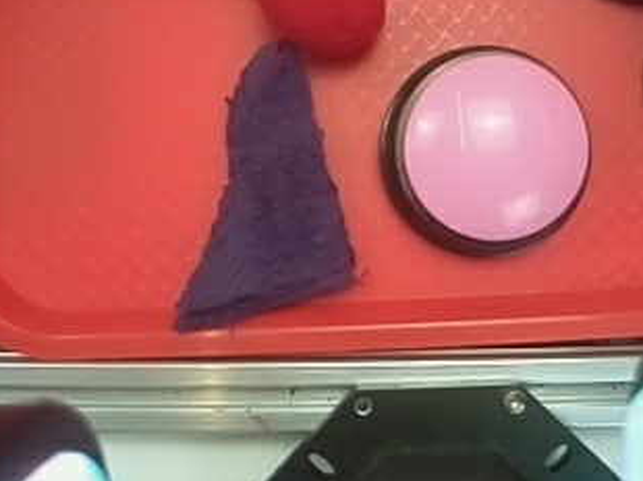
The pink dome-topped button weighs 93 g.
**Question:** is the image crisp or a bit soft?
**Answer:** It's a bit soft, with fine detail slightly blurred.

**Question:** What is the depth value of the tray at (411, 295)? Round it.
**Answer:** 29 centimeters

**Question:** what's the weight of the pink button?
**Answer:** 93 g

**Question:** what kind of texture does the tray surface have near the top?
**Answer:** A crisscross, woven-looking pattern

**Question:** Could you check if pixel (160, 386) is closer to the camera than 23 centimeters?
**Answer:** No

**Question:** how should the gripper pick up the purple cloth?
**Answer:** Pinch a fold and lift

